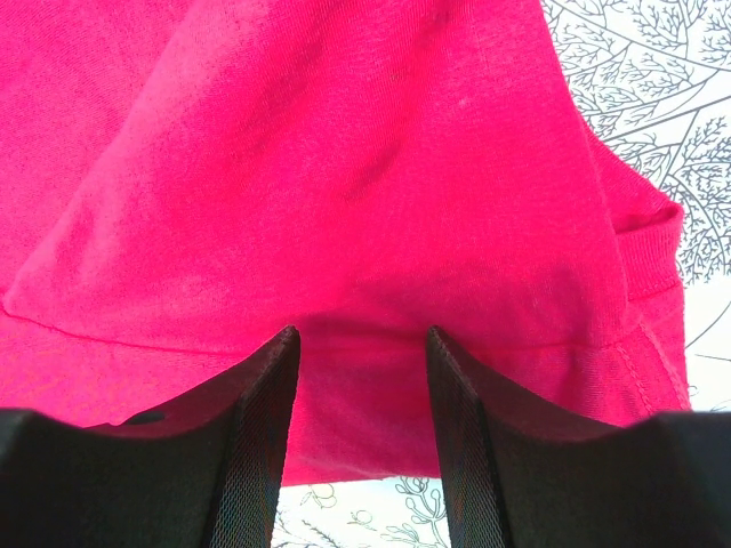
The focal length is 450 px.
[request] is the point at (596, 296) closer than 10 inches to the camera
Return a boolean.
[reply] true
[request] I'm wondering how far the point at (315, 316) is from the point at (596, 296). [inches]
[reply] 3.5 inches
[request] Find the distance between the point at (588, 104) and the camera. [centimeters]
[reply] 12.4 centimeters
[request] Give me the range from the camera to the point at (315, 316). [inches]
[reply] 6.1 inches
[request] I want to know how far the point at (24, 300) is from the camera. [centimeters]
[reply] 17.4 centimeters
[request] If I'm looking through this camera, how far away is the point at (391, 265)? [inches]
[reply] 5.6 inches
